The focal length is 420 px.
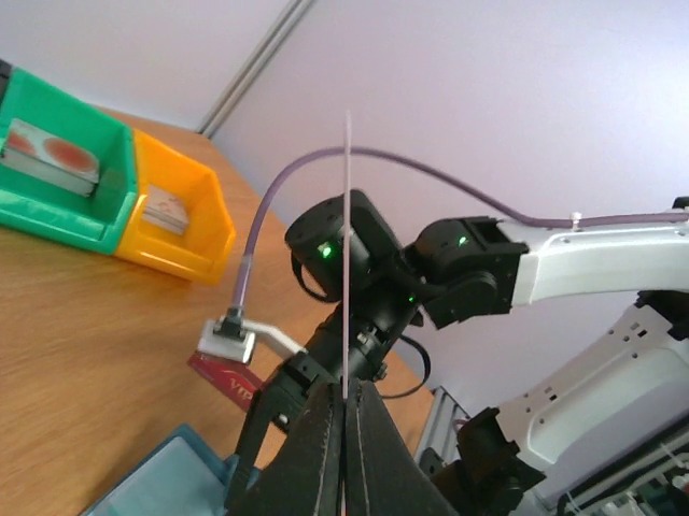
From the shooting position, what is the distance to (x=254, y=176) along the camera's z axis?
34.93 inches

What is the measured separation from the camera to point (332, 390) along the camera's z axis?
0.087 m

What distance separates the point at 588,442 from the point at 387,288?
2.034 ft

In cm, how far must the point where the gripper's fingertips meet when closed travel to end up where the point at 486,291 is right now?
23.4

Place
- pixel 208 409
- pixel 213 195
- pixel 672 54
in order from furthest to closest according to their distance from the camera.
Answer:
pixel 672 54, pixel 213 195, pixel 208 409

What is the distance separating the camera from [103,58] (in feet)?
2.065

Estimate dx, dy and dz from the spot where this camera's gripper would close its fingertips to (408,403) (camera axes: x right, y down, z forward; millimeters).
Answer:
(108, 205, 579)

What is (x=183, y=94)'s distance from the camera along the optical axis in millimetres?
801

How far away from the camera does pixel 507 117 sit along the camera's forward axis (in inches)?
28.17

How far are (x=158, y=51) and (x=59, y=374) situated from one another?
0.571 m

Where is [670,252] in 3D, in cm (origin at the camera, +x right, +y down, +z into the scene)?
(25.5, -0.2, 32.3)

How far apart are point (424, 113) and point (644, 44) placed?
0.344 metres

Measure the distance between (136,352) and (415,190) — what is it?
0.551 metres

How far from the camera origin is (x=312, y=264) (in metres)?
0.309

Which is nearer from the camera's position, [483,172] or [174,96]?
[483,172]

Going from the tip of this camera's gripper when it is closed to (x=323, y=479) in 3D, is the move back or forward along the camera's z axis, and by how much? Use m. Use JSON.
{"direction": "back", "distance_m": 0.037}

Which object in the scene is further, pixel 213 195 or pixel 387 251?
pixel 213 195

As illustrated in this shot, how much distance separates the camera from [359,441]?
68mm

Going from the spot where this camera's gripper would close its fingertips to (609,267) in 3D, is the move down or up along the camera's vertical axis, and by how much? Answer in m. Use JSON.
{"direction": "up", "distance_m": 0.024}

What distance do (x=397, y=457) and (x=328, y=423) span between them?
0.016 meters

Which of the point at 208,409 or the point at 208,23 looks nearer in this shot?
the point at 208,409

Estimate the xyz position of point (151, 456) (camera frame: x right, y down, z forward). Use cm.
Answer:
(-14.1, 15.0, 31.0)

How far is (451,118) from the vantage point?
746mm

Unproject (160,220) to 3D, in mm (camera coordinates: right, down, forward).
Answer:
(-229, -43, 535)

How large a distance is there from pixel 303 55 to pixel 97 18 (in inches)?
14.68

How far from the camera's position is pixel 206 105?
871mm

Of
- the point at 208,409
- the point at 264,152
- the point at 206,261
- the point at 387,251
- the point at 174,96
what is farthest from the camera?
the point at 264,152
